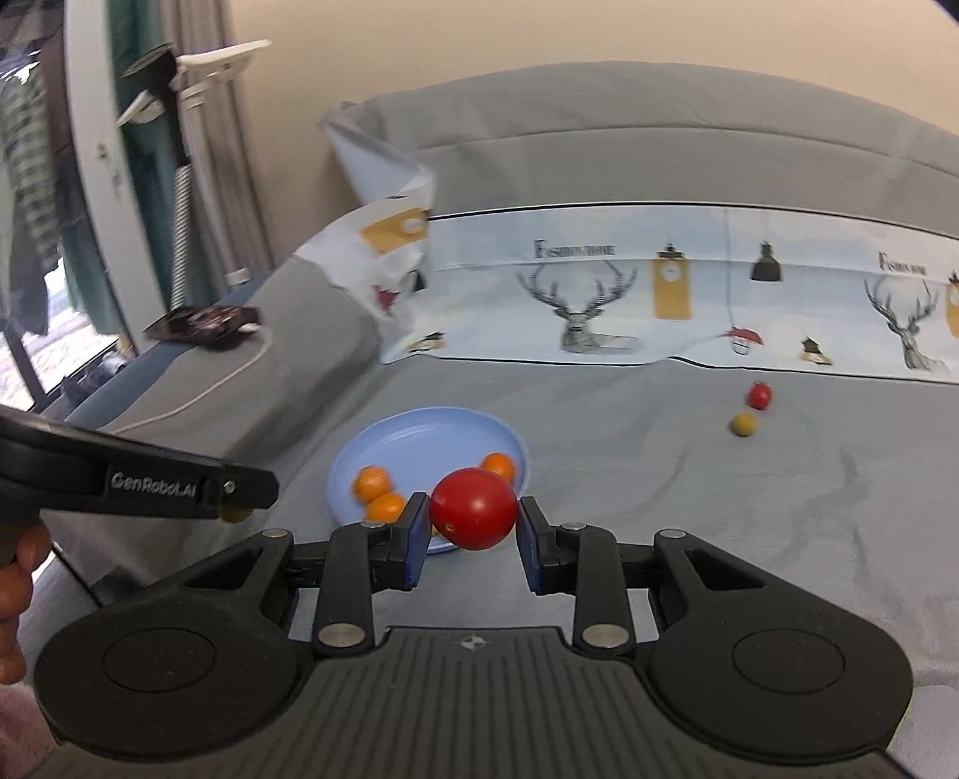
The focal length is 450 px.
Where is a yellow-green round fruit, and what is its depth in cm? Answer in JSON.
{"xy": [744, 423], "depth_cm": 43.4}
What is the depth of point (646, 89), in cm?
53.4
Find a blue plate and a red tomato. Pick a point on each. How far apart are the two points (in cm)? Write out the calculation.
Blue plate: pixel (421, 444), depth ≈ 48.4 cm
Red tomato: pixel (471, 507), depth ≈ 13.1 cm
Offset across the image ≈ 6.0 cm
Depth offset = 48.4 - 13.1 = 35.3 cm
Distance = √(offset across the image² + depth offset²) = √(6.0² + 35.3²) = 35.8 cm
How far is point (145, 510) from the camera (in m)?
0.107
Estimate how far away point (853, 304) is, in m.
0.539
